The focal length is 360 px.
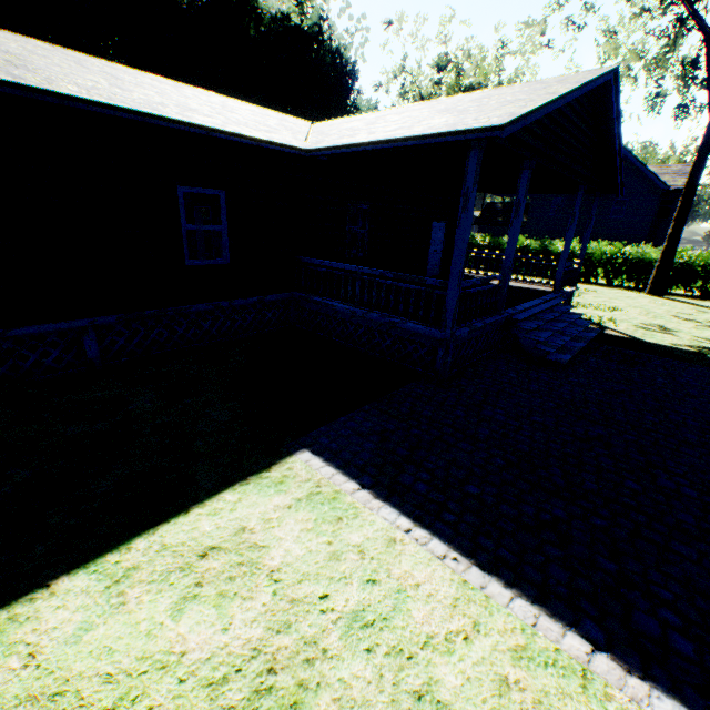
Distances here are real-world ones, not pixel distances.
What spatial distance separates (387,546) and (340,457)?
150 centimetres

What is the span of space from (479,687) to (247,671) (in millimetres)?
1678

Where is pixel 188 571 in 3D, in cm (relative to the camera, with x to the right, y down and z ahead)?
(-153, 199, 326)

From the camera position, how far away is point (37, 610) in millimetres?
2881

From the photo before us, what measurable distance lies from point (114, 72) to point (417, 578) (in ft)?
39.0

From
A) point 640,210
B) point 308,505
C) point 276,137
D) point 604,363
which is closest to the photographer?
point 308,505

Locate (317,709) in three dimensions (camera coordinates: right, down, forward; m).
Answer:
(-0.25, 2.39, 2.39)

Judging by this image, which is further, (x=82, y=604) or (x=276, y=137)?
(x=276, y=137)

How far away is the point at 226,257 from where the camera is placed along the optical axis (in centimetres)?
845

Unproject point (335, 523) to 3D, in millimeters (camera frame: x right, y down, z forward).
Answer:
(-212, 1832, 3869)

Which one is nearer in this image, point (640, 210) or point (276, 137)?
point (276, 137)

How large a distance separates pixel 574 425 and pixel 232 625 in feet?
19.1

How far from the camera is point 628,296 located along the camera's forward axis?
753 inches

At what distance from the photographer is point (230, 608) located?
2.98 metres

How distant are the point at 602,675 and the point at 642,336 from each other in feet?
40.0

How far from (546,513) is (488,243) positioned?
26654 mm

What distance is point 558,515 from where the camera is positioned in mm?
4137

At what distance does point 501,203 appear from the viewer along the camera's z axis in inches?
1571

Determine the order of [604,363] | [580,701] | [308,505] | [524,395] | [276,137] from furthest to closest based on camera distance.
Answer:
[604,363]
[276,137]
[524,395]
[308,505]
[580,701]

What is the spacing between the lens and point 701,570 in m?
3.55

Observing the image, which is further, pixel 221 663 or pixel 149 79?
pixel 149 79

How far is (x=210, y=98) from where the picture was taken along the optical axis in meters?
10.4

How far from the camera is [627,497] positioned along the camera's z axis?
4.48 metres
